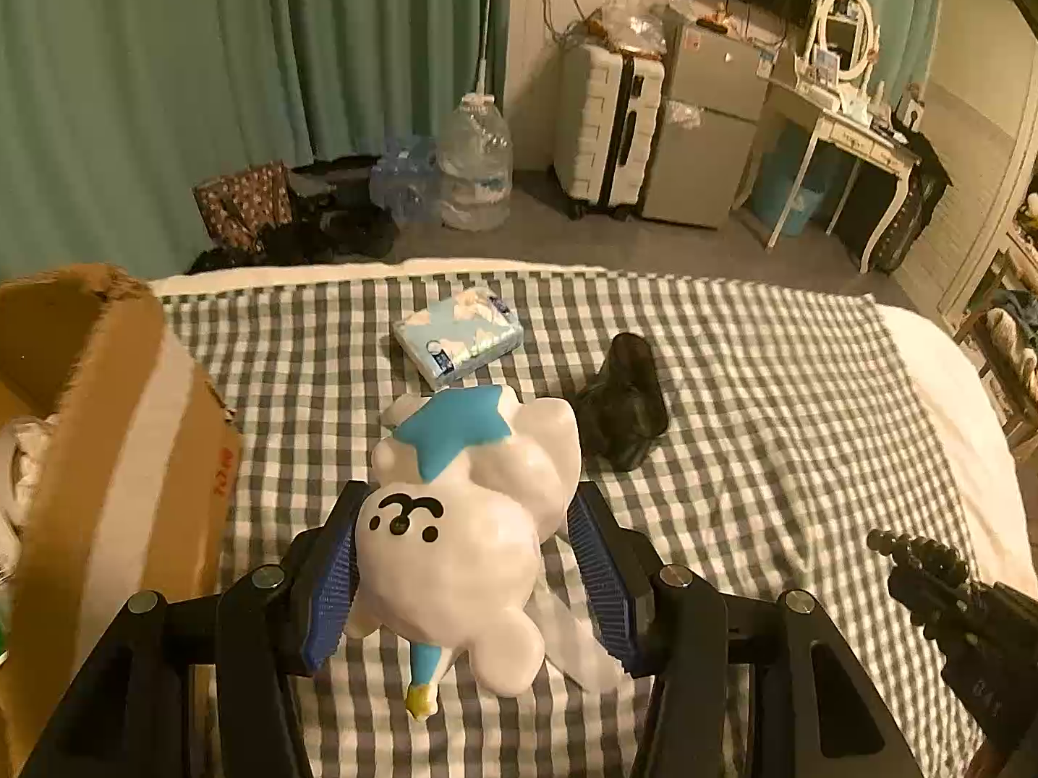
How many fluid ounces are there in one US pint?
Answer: There are 16 US fluid ounces in one US pint.
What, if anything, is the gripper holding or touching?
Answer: A white cartoon animal figure
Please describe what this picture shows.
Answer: A gripper is positioned over a bed with a checked cover in a furnished room, with a white cartoon-like figure between its jaws and a cardboard box to the left.
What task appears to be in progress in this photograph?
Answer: Picking up or moving a toy
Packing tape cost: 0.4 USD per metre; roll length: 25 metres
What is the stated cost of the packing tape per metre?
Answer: 0.4 USD per metre
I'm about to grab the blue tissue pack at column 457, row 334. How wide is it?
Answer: 7.4 centimeters
